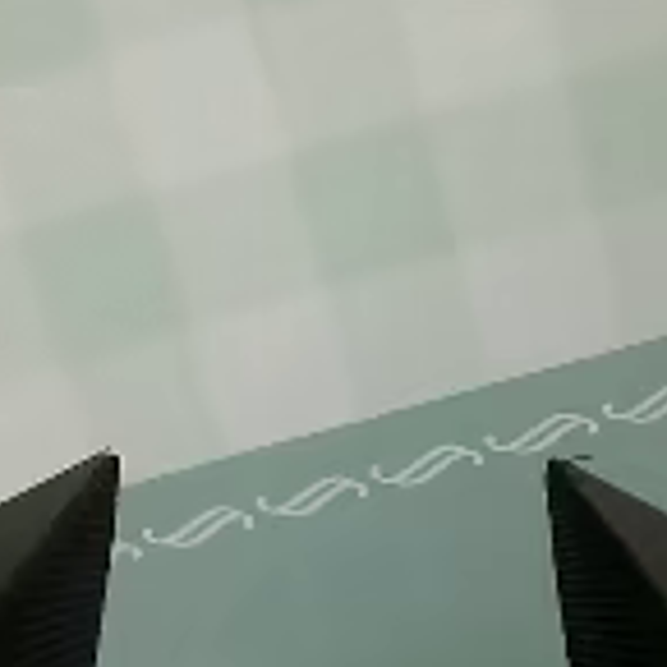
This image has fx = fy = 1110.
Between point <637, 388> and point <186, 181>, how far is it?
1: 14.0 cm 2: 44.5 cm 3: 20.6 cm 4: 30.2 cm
1
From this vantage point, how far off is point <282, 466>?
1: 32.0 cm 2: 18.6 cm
1
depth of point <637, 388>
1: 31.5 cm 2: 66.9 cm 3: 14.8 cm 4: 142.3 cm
1
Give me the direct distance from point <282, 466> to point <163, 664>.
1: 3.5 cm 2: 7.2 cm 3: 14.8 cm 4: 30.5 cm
2
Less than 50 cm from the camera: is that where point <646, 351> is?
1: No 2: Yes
2
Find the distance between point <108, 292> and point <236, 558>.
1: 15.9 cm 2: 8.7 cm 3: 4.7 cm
2
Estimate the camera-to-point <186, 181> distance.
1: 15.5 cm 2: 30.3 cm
2
